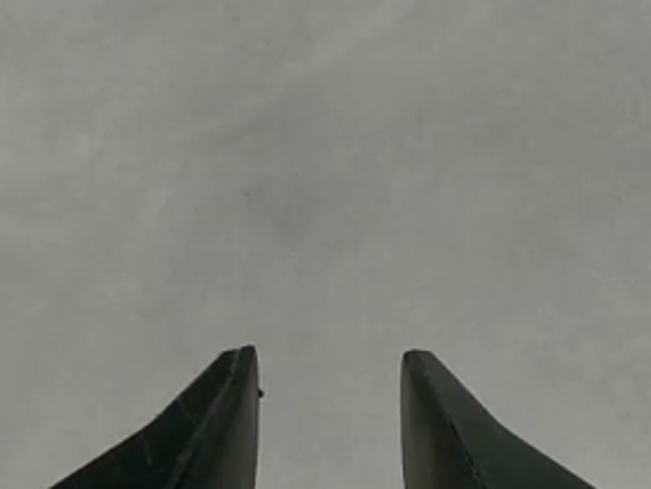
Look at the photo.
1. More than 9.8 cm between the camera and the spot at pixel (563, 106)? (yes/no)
yes
